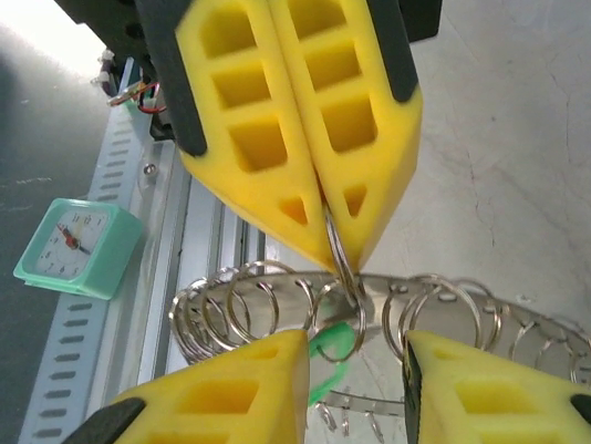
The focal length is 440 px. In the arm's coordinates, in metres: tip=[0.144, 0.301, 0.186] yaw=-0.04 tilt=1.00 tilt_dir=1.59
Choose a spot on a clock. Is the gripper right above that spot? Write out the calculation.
Clock: at (82, 244)
Spot straight below the gripper: (388, 411)
Offset right in the image: about -0.200 m
Offset up in the image: about 0.103 m
Image right, in the arm's axes = (cos(yaw), sin(yaw)) = (cos(-0.04), sin(-0.04)) = (0.999, -0.040)
Image up, in the arm's axes = (-sin(yaw), cos(yaw)) = (0.040, 0.999)
Move = offset right * image right + offset up * image up = -0.200 * (0.999, -0.040) + 0.103 * (0.040, 0.999) = (-0.196, 0.111) m
New position = tip + move = (0.144, 0.301) + (-0.196, 0.111) = (-0.052, 0.412) m
Length of the move = sqrt((-0.196)^2 + 0.111^2) = 0.225 m
Lined up (within 0.02 m)? 0.225 >= 0.02, so no
